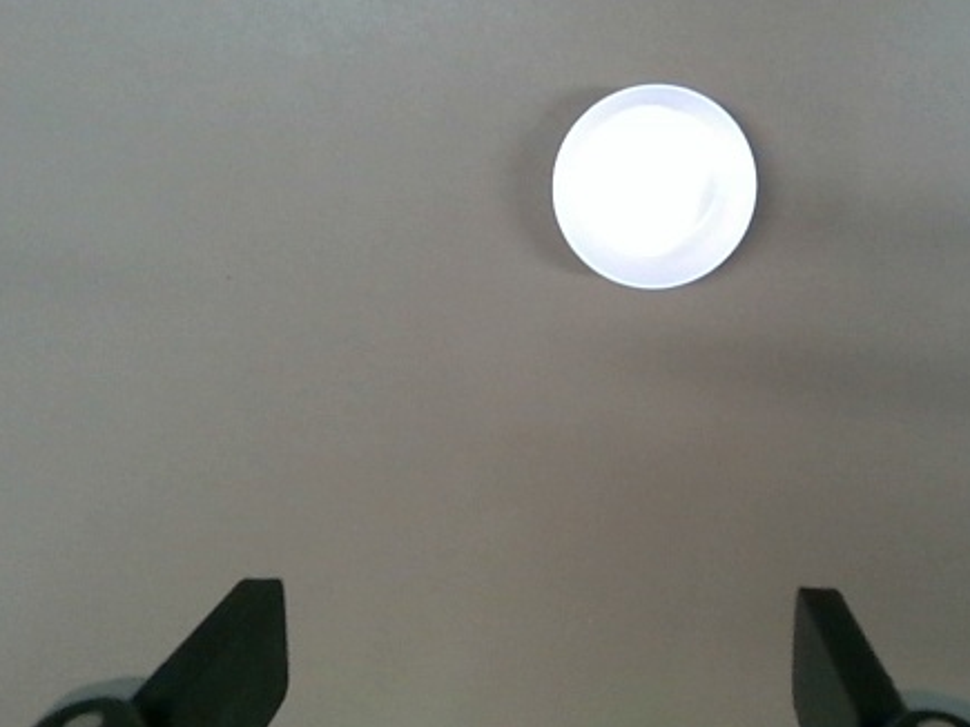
From the image, the width of the white bowl @ <654, 183> is estimated at 127 millimetres.
The white bowl @ <654, 183> lies at roughly 543 millimetres from the camera.
